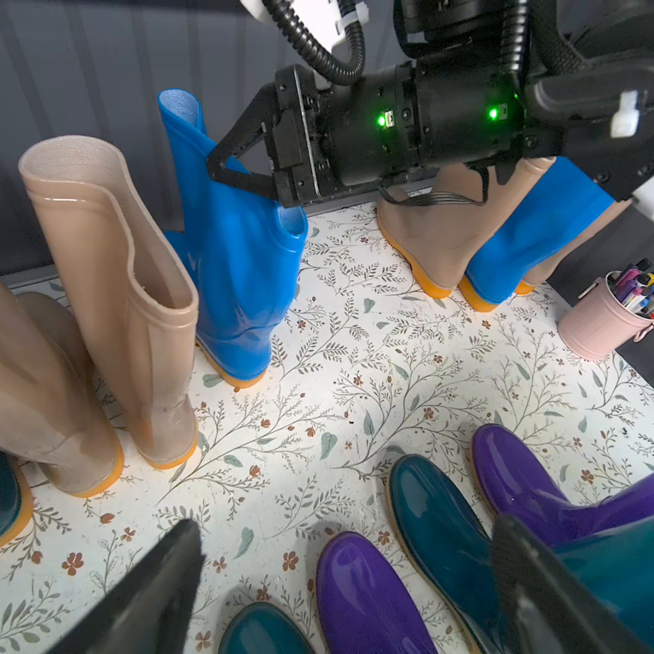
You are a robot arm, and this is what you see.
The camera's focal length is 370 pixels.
Question: How big is the sideways gap from the hand to the bright blue rain boot at x=234, y=254, and which way?
Answer: 8.9 cm left

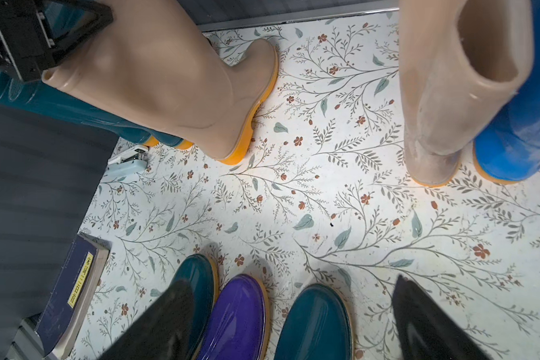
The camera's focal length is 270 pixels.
Question: How big is the sideways gap from the hand to the beige boot at x=156, y=71, and which way?
Answer: 17.3 cm left

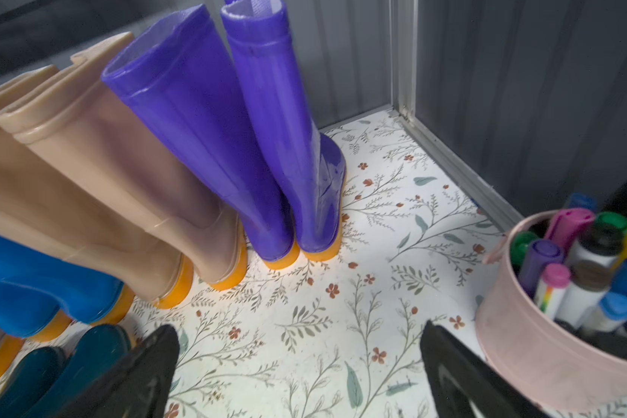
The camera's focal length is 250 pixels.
Question: How big is the sideways gap from the hand to the pen cup at x=532, y=348, and which way?
Answer: 15.3 cm right

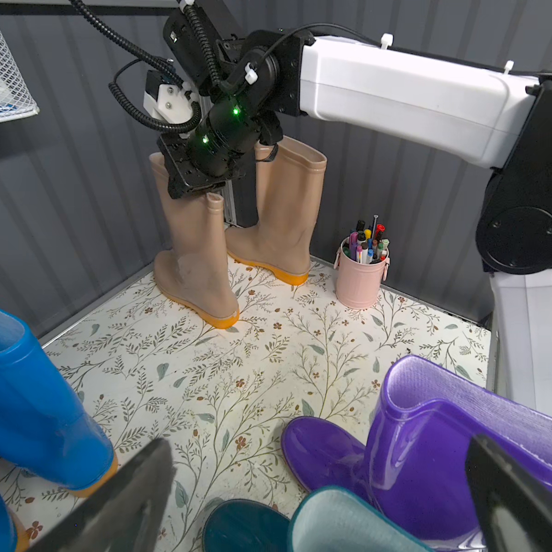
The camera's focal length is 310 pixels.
Question: How big is the sideways gap from the hand to the beige boot at x=195, y=257, and which way?
Answer: 19.0 cm left

